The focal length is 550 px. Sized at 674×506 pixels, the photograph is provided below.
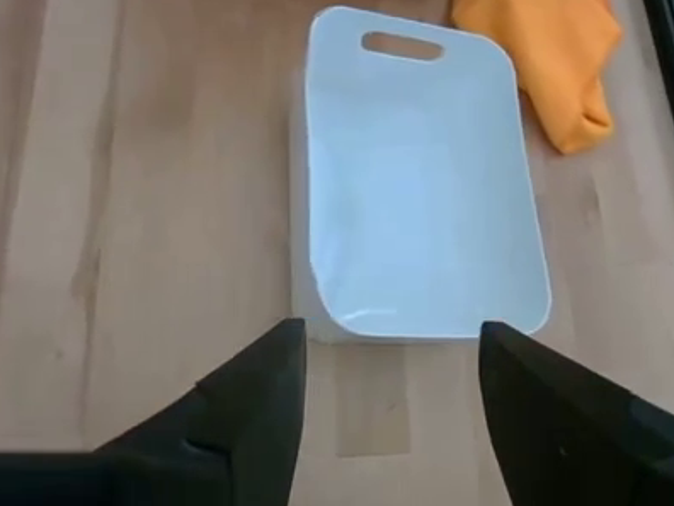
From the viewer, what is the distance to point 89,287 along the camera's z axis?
31.3 cm

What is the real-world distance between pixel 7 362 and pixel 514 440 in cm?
28.6

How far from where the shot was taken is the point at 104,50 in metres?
0.356

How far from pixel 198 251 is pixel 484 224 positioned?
19.1cm

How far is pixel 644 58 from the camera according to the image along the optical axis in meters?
0.529

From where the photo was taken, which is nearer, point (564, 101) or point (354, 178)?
point (354, 178)

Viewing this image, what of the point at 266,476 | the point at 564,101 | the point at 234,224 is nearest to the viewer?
the point at 266,476

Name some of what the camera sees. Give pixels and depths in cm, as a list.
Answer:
- white tub [419,191]: 39.8 cm

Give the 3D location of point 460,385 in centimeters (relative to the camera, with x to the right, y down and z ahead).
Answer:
(8.2, 8.8, 36.8)

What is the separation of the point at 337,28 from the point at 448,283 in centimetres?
18.2

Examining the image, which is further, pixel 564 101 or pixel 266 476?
pixel 564 101

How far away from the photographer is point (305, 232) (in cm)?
31.5

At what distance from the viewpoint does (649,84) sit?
0.521m

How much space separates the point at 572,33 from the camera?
43.8 cm

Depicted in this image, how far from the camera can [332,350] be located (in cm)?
34.8

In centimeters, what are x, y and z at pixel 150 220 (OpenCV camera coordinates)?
(-11.2, -2.0, 33.4)

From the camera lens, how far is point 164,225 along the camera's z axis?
33.6 cm

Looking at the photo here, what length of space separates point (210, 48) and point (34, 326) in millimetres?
212
